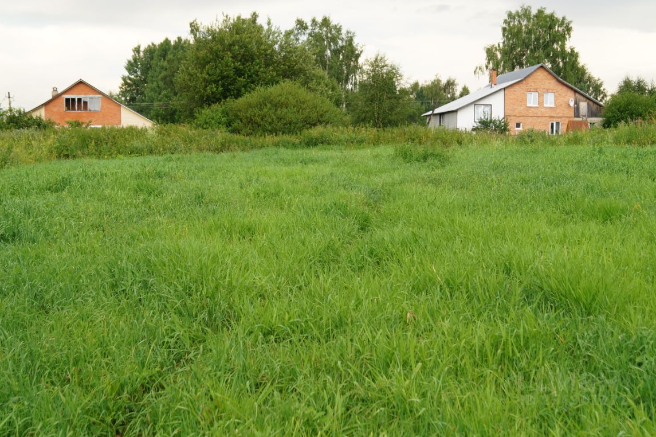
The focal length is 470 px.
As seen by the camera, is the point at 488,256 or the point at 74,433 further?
the point at 488,256

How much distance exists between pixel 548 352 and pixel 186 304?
2131 millimetres

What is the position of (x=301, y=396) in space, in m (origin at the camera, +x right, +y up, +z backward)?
(-0.12, -0.79, -2.10)

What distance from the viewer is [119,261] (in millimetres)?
3700

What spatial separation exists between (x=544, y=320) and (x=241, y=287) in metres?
1.90

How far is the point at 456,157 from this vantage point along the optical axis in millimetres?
11120

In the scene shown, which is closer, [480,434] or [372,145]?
[480,434]

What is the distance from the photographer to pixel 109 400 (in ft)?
6.78

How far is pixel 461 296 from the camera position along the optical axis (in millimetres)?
2951

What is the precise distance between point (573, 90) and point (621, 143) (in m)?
38.0

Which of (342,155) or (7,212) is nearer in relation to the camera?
(7,212)

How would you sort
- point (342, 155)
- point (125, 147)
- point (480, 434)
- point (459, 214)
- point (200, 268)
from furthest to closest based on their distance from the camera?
point (125, 147), point (342, 155), point (459, 214), point (200, 268), point (480, 434)

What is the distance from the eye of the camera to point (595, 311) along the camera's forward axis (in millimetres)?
2637

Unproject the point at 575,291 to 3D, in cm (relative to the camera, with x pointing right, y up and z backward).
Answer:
(149, -44, -282)

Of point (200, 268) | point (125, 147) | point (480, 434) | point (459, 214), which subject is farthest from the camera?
point (125, 147)

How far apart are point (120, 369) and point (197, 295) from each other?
2.88 ft

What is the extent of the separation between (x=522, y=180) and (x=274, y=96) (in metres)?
20.0

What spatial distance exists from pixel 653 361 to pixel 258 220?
3.68 metres

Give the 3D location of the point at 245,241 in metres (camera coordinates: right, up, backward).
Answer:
(-0.76, -0.21, -4.29)

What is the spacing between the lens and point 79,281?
3.40m

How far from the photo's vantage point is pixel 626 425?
1725mm

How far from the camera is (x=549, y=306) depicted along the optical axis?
2778 millimetres

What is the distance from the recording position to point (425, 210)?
5.19 metres
